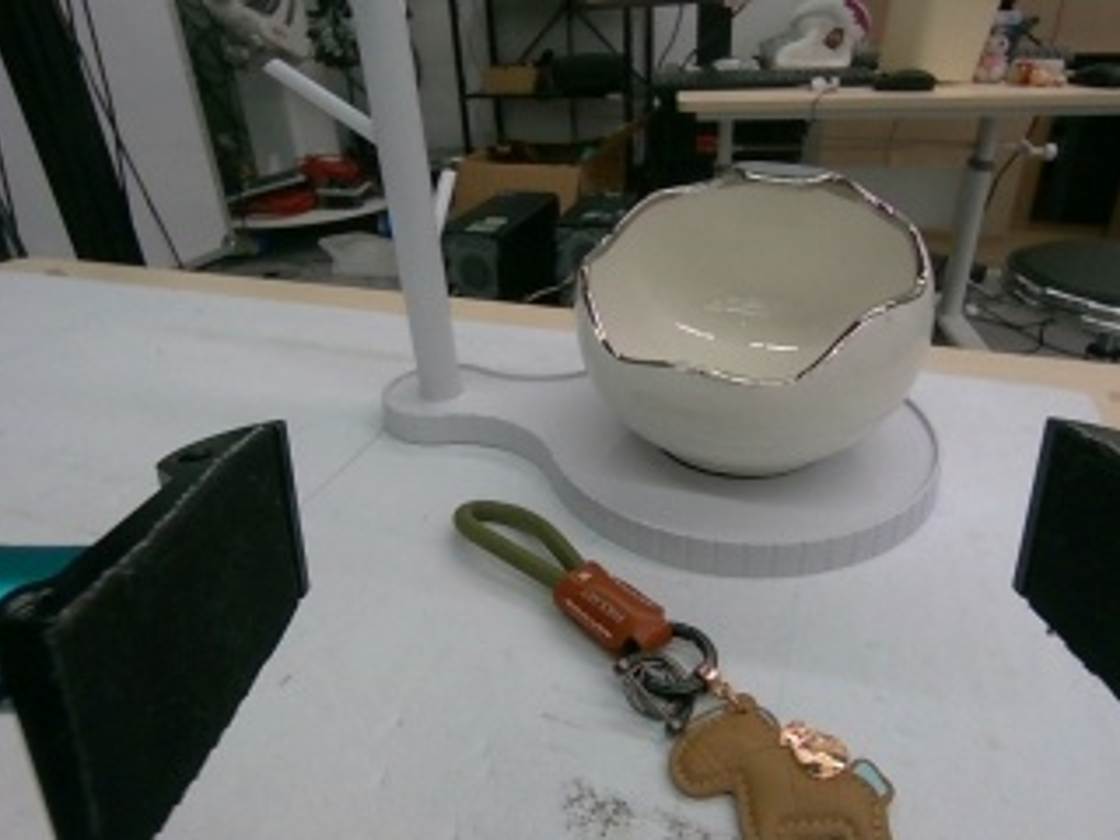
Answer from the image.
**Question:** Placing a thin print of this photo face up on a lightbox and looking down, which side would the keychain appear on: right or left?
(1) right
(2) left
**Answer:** (1) right

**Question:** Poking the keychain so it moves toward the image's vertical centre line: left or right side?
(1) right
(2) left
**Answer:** (1) right

